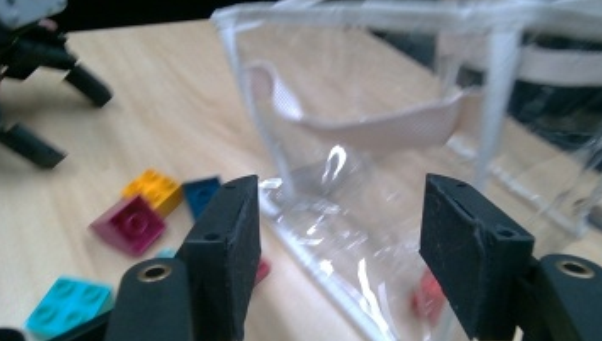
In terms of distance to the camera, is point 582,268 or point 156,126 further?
point 156,126

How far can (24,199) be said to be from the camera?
280mm

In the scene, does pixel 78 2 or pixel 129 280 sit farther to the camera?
pixel 78 2

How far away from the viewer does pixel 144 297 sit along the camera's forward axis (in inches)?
2.44

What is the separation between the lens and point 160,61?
1.517ft

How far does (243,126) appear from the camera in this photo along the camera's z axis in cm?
38.8

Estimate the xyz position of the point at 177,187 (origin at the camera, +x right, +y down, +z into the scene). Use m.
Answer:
(-0.095, 0.013, 0.287)

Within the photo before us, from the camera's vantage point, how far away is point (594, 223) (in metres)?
0.360

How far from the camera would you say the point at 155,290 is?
6.3 cm

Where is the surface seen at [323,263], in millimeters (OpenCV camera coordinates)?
(17, 70, 273)

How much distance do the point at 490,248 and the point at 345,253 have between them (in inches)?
8.61

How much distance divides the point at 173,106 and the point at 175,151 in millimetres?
76

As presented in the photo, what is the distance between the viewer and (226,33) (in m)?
0.242

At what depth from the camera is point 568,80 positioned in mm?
293

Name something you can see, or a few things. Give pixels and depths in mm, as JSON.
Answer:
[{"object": "bag", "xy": [377, 143], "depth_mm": 190}]

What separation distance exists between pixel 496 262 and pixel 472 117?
103 millimetres

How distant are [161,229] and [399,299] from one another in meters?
0.178

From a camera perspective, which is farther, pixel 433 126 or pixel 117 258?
pixel 117 258
